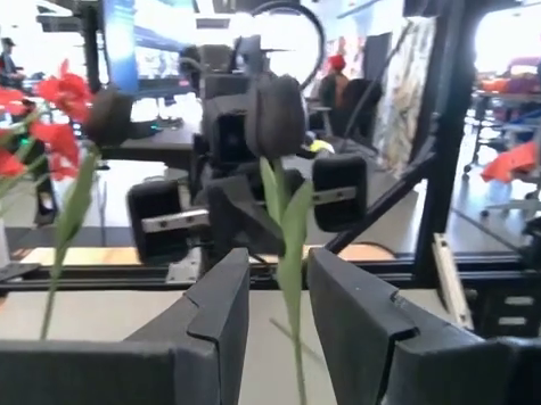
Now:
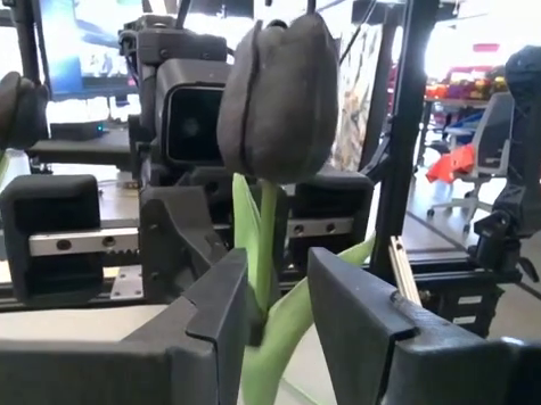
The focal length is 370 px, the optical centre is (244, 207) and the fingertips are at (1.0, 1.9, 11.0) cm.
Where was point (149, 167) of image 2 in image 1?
[209, 170]
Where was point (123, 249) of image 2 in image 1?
[199, 225]
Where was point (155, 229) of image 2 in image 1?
[219, 207]
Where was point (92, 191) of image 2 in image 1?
[175, 189]
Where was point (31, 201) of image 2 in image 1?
[142, 197]
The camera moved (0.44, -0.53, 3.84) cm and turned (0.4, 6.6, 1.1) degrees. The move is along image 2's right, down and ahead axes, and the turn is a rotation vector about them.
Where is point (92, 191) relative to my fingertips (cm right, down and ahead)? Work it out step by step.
Match in image 1: (175, 189)
Lens distortion: small
Without the rotation = (175, 189) rotated by (-0.4, -6.6, -1.1) degrees = (129, 193)
Shift in x = 129 - 92 = 37 px
Pixels from centre = 129 - 244 = -115 px
Depth = (focal length * move right - pixels from centre * move ahead) / shift = (370 * 0.44 - (-115) * 3.84) / 37 = (162.8 - (-441.6)) / 37 = 604.4 / 37 = 16.3 cm
Right of the camera = (x - centre x) * depth / focal length = (92 - 244) * 16.3 / 370 = -6.7 cm
Down from the camera = (y - centre y) * depth / focal length = (191 - 207) * 16.3 / 370 = -0.7 cm
From the fingertips = (right, down, depth) - fingertips = (-6.7, -0.7, 16.3) - (1.0, 1.9, 11.0) = (-7.7, -2.6, 5.3) cm
Between the fingers? no
